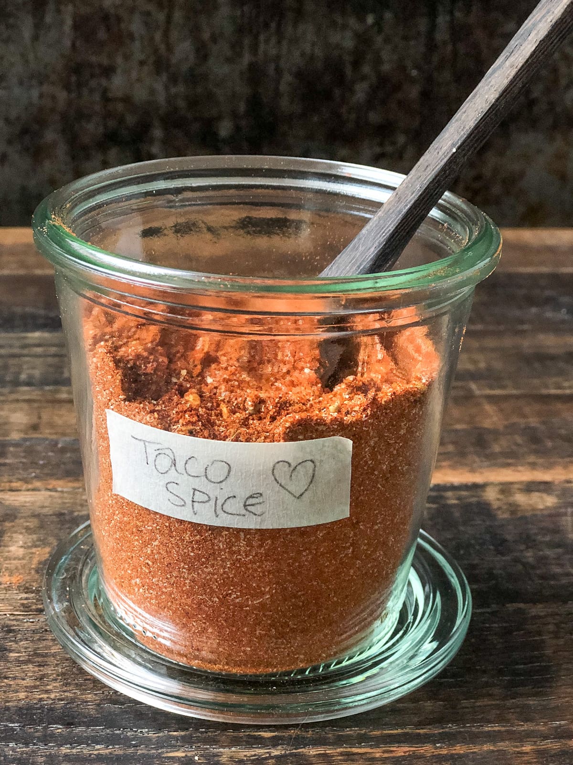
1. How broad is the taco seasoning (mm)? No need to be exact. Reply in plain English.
The real width of the taco seasoning is roughly 64 mm.
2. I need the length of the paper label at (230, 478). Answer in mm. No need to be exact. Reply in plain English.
At full length, the paper label at (230, 478) measures close to 44 mm.
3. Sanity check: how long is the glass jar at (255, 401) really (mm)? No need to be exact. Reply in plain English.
The longest measurement of the glass jar at (255, 401) is around 100 mm.
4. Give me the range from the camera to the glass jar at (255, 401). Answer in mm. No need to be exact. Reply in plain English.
The camera sees the glass jar at (255, 401) at a depth of 234 mm.
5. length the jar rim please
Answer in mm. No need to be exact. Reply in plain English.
The physical length of the jar rim comes to roughly 89 mm.
